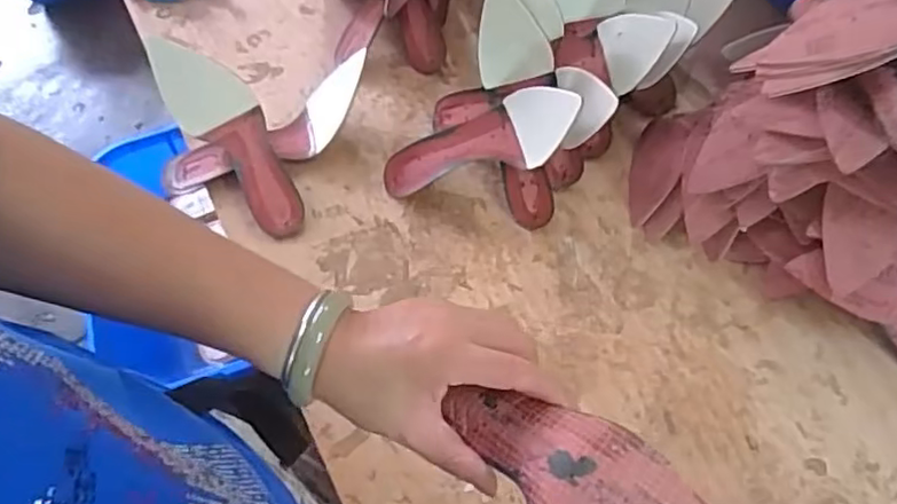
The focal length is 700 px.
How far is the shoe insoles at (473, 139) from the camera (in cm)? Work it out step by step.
Edge pixels: (389, 195), (581, 99)
Real size ~ 22.9 cm
Apparent size = sqrt((581 - 389)**2 + (195 - 99)**2) = 215 px
Distance = focal length * real size / apparent size = 700 * 22.9 / 215 = 74.6 cm
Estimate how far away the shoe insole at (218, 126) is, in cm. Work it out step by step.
Edge pixels: (149, 38), (303, 228)
Real size ~ 28.2 cm
Apparent size = sqrt((303 - 149)**2 + (228 - 38)**2) = 245 px
Distance = focal length * real size / apparent size = 700 * 28.2 / 245 = 80.6 cm
